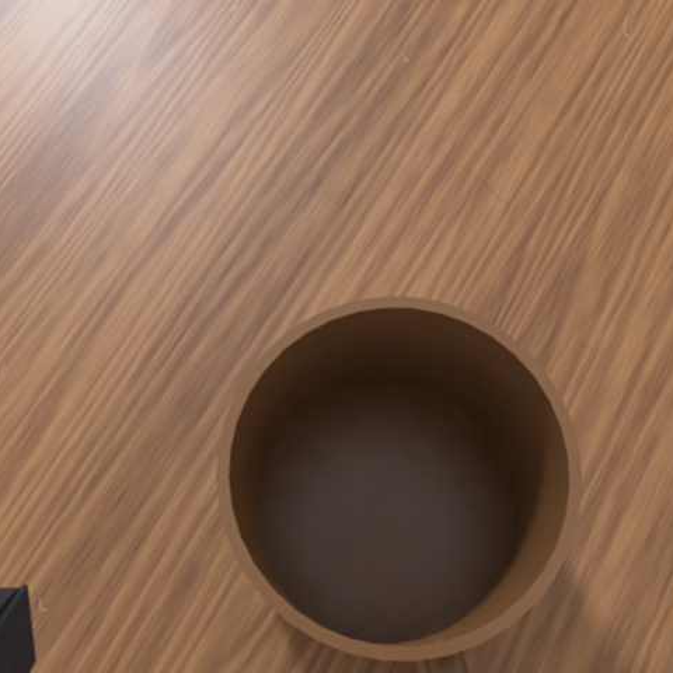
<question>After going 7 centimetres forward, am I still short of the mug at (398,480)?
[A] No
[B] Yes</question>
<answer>[B]</answer>
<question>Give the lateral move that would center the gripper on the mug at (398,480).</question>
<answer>1.5 centimetres to the right</answer>
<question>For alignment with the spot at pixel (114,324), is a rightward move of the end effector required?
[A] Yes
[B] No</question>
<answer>[B]</answer>
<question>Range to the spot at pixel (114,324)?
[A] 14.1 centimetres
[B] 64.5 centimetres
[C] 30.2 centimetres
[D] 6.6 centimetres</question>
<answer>[C]</answer>
